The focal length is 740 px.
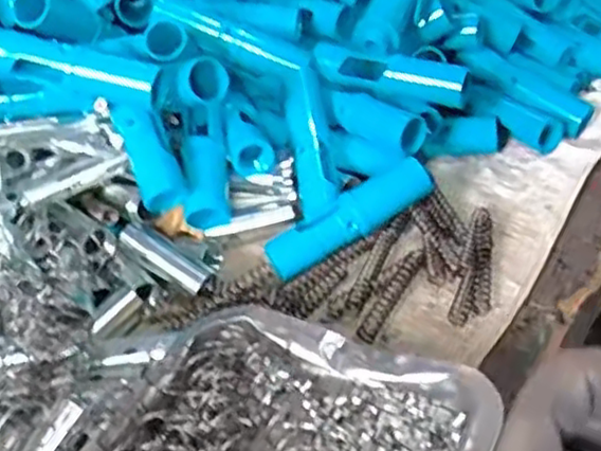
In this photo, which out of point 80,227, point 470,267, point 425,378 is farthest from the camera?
point 80,227

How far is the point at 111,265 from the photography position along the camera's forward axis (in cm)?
49.8

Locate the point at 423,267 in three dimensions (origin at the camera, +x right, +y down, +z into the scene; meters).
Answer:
(0.080, 0.027, 0.476)

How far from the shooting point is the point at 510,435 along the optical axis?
0.23 m

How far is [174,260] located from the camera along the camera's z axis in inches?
19.30

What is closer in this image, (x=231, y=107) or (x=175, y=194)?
(x=175, y=194)

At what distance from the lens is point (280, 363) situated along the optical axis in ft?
1.35

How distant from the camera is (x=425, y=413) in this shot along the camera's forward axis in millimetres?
372

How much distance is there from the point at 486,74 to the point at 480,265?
199 mm

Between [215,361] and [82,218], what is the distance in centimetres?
17.5

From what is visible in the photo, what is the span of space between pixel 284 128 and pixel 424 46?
126 millimetres

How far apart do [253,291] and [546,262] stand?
0.623 ft

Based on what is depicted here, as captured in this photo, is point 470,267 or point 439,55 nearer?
point 470,267

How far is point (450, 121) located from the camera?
57.0 cm

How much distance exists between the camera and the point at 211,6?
1.917 feet

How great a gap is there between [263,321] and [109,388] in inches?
3.58

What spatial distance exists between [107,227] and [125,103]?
86mm

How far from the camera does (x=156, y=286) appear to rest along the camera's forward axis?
0.49 metres

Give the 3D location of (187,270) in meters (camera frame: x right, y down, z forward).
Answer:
(-0.073, 0.029, 0.486)

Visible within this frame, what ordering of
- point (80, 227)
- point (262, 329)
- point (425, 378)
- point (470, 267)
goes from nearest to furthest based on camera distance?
point (425, 378) < point (262, 329) < point (470, 267) < point (80, 227)

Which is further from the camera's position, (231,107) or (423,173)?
(231,107)

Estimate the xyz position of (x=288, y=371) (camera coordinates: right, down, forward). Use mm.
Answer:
(-7, 81, 411)

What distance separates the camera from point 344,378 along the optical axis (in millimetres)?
398
